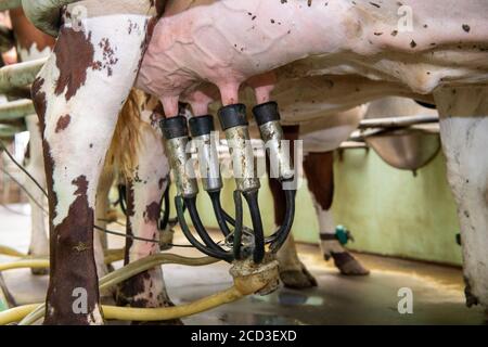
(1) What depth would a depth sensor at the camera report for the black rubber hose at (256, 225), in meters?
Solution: Approximately 1.66 meters
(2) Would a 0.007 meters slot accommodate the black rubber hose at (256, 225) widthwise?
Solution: No
